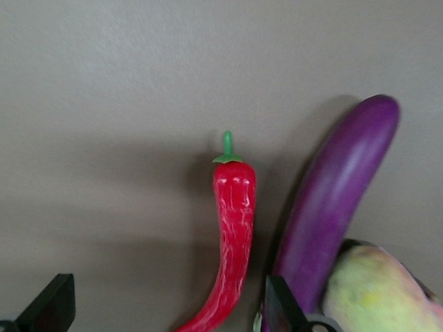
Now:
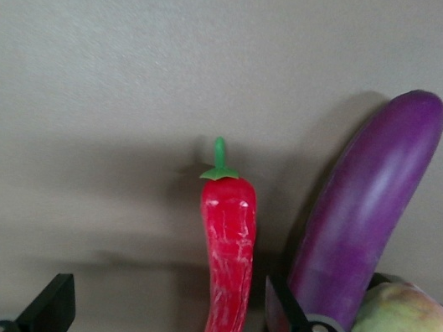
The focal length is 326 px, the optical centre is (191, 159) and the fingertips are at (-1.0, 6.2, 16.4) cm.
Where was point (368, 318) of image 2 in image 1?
[341, 269]
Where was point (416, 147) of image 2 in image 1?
[376, 139]
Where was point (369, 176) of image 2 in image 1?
[342, 160]
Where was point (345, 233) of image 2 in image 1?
[323, 203]
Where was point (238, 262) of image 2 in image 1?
[242, 226]
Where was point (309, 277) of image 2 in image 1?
[296, 237]
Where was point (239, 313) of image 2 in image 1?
[243, 264]
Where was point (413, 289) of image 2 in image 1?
[376, 248]
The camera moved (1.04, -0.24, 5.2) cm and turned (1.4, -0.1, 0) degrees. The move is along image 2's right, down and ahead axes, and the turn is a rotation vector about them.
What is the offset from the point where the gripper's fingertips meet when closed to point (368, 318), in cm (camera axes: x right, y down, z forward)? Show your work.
Match in image 1: (341, 269)
Lens distortion: small
Corrected for the turn = (341, 269) rotated by (-1.4, 0.1, 0) degrees = (343, 278)
Parallax in y = 278 - 318 = -40 px
Pixels from centre = 278 - 159 = 119 px
Depth = (focal length * move down - pixels from centre * move ahead) / parallax = (326 * (-0.24) - 119 * 5.2) / (-40) = (-78.24 - 618.8) / (-40) = -697.04 / (-40) = 17.4 cm
Right of the camera = (x - centre x) * depth / focal length = (368 - 191) * 17.4 / 326 = 9.4 cm
Down from the camera = (y - centre y) * depth / focal length = (318 - 159) * 17.4 / 326 = 8.5 cm
From the fingertips = (right, down, depth) - fingertips = (9.4, 8.5, 17.4) - (-1.0, 6.2, 16.4) = (10.4, 2.3, 1.0) cm
Would the fingertips close on that exact spot? no
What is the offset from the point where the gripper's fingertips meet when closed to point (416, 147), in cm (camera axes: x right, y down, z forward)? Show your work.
Match in image 1: (376, 139)
Lens distortion: small
Corrected for the turn = (376, 139) rotated by (-1.4, 0.1, 0) degrees = (377, 147)
Parallax in x = 377 - 416 = -39 px
Pixels from centre = 377 - 191 = 186 px
Depth = (focal length * move right - pixels from centre * move ahead) / parallax = (326 * 1.04 - 186 * 5.2) / (-39) = (339.04 - 967.2) / (-39) = -628.16 / (-39) = 16.1 cm
Right of the camera ~ 11.3 cm
Down from the camera ~ -0.6 cm
From the fingertips = (right, down, depth) - fingertips = (11.3, -0.6, 16.1) - (-1.0, 6.2, 16.4) = (12.3, -6.8, -0.3) cm
Would the fingertips close on that exact spot? no
